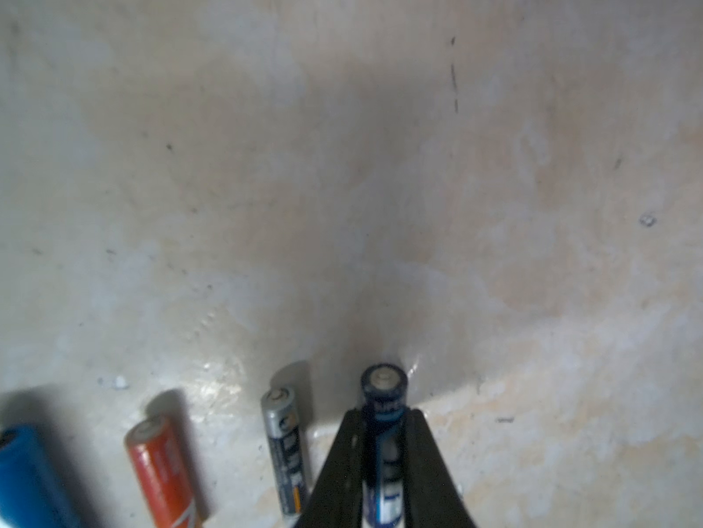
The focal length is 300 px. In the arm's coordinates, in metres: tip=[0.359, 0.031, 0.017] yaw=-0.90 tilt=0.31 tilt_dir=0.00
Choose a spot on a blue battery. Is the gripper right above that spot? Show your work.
Blue battery: at (29, 507)
Where the gripper would land: (371, 428)
Error right in the picture ≈ -0.088 m
Error up in the picture ≈ -0.002 m
Picture right, in the arm's axes = (cos(yaw), sin(yaw)) = (cos(-0.90), sin(-0.90)) = (0.622, -0.783)
Picture up, in the arm's axes = (-sin(yaw), cos(yaw)) = (0.783, 0.622)
Move = error right * picture right + error up * picture up = -0.088 * (0.622, -0.783) + (-0.002) * (0.783, 0.622) = (-0.056, 0.068) m
Goal = tip + move = (0.359, 0.031) + (-0.056, 0.068) = (0.303, 0.099) m
Length of the move = sqrt((-0.056)^2 + 0.068^2) = 0.088 m
Lined up (within 0.02 m)? 0.088 >= 0.02, so no
